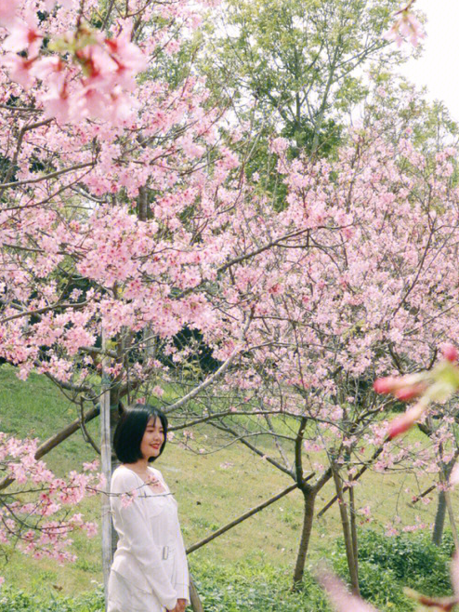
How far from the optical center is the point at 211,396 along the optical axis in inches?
303

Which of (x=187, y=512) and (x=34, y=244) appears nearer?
(x=34, y=244)

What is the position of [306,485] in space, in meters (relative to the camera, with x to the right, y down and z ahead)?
(0.69, 1.62, 9.07)

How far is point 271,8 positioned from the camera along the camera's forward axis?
27360 millimetres

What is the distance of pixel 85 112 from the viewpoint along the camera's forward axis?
5.74 feet

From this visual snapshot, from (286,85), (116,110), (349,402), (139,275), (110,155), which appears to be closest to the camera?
(116,110)

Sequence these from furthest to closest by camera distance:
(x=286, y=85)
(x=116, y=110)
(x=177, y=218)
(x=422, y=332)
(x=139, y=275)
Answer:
(x=286, y=85)
(x=422, y=332)
(x=177, y=218)
(x=139, y=275)
(x=116, y=110)

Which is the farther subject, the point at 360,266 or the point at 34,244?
the point at 360,266

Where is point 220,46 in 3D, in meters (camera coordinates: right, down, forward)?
(-0.26, -6.75, 26.66)

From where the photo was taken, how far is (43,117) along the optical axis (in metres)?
4.66

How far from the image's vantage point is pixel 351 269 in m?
10.6

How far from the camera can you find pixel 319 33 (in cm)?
2762

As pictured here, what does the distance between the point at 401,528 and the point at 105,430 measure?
7.65 meters

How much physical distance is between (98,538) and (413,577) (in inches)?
144

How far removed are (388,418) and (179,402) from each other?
353 cm

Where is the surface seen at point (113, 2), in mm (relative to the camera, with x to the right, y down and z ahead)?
(-628, -1631, 5472)

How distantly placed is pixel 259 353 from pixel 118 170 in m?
4.08

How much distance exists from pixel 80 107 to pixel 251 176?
33.7 feet

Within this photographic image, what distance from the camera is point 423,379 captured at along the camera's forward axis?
102 centimetres

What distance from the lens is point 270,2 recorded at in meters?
27.4

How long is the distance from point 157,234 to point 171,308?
34.3 inches

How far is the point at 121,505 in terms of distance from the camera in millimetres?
5429

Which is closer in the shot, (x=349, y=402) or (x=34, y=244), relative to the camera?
(x=34, y=244)
